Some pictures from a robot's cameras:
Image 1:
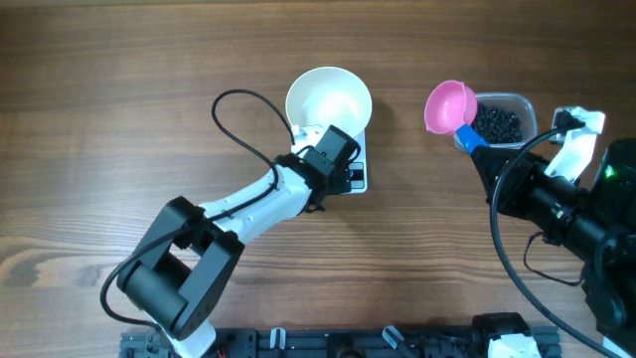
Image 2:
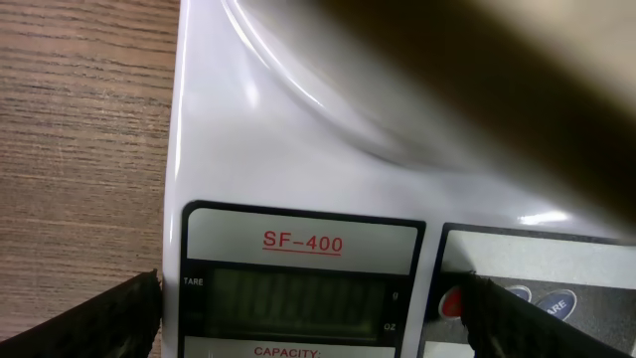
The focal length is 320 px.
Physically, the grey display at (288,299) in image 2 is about 5.0 centimetres in length.
